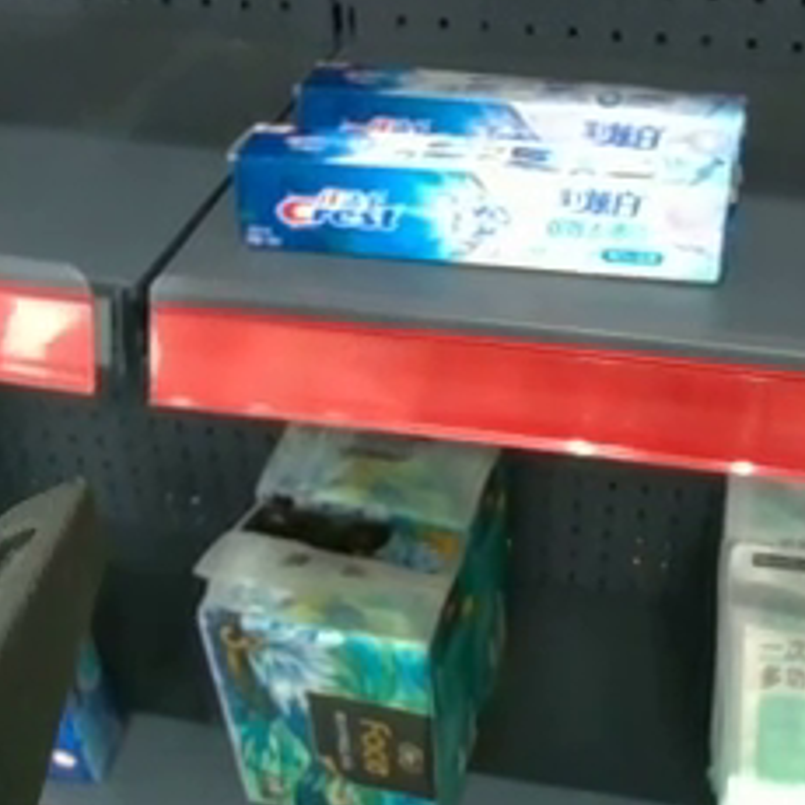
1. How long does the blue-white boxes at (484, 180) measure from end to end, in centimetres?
19.5 centimetres
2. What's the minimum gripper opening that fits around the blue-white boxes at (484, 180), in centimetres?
4.7 centimetres
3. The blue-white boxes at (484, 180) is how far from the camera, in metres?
0.446 metres
